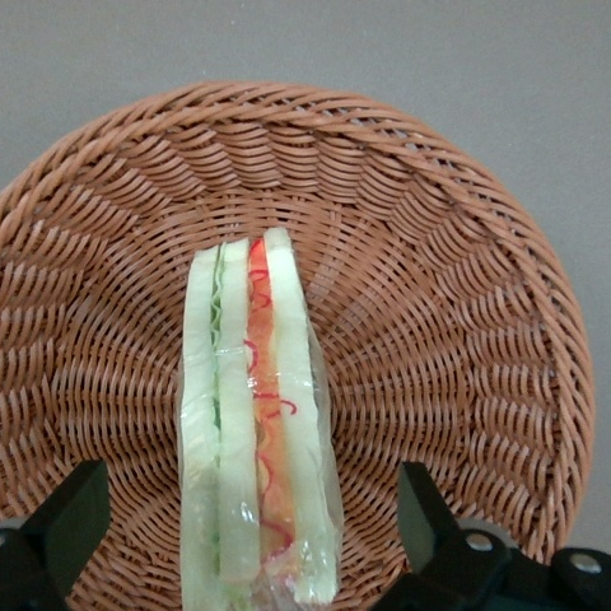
How far forward until the jaws are level with the sandwich at pixel column 256, row 434?
Answer:
0.006 m
What horizontal-and-vertical displacement aligns the gripper with the sandwich at pixel column 256, row 434?
Answer:
0.000 m to the left, then 0.010 m up
